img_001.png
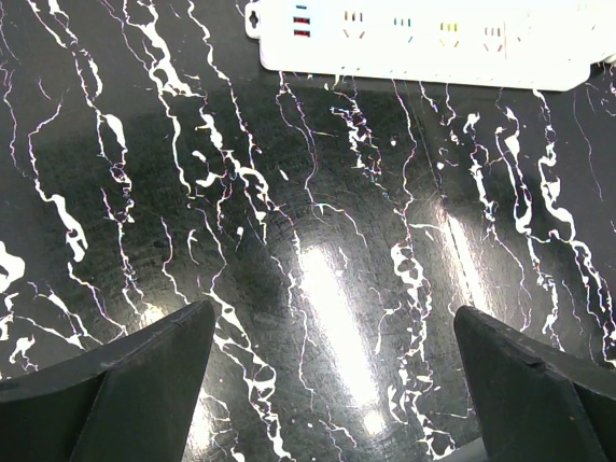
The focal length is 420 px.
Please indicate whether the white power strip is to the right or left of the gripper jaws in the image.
Right
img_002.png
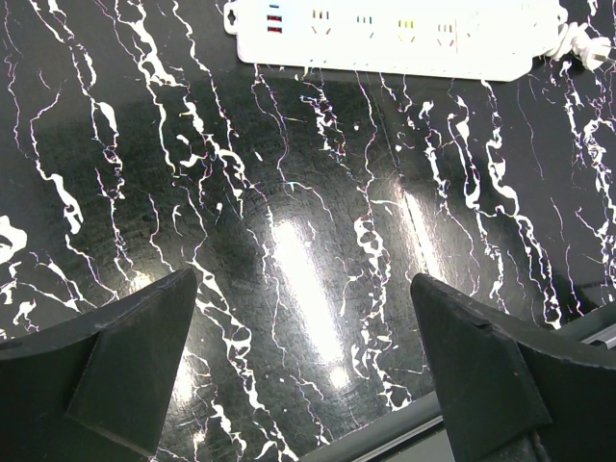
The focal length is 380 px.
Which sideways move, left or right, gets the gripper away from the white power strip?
Left
